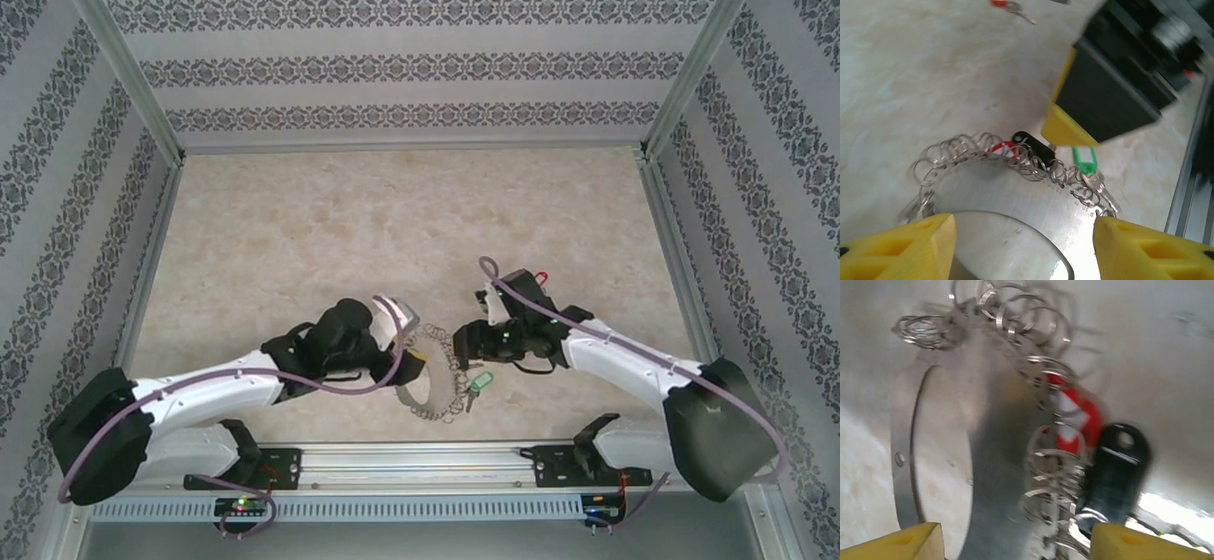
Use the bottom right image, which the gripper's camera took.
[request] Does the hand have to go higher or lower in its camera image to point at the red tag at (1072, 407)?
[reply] up
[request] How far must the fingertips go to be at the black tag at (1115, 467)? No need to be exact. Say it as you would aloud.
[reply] five centimetres
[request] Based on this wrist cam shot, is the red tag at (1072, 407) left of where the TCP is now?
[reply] no
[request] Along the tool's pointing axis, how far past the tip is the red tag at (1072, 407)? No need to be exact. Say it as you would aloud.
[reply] five centimetres
